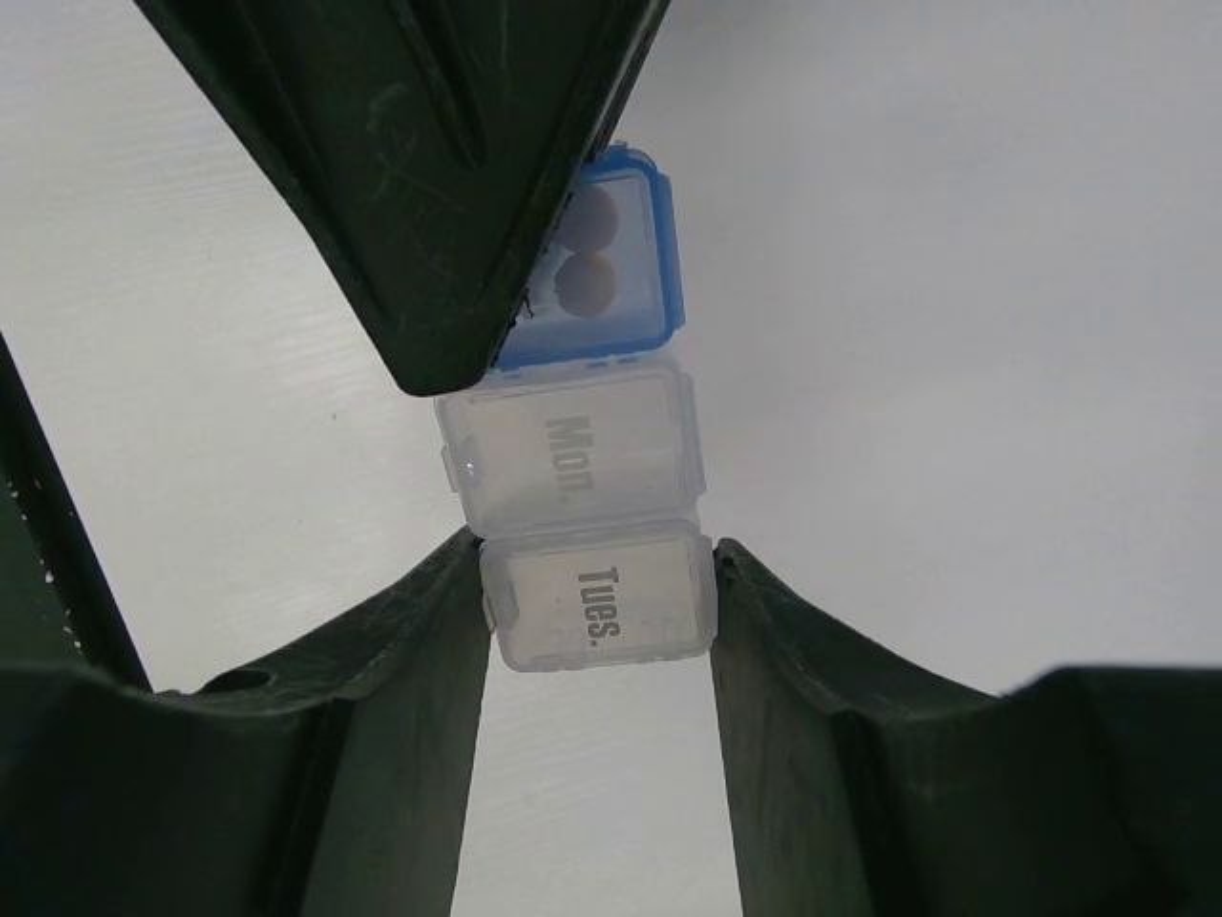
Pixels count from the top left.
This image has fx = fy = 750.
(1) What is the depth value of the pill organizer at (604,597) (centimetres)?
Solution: 12.8
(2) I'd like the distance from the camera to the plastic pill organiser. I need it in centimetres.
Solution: 13.0
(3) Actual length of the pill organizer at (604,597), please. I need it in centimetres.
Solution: 4.1
